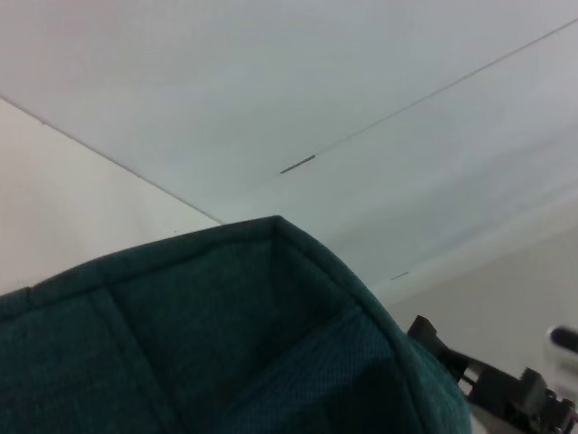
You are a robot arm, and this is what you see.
farther from lens, pixel (394,276) or pixel (181,133) = Pixel (394,276).
pixel (428,106) depth value = 651 mm.
distance camera to pixel (441,57) = 572 mm.
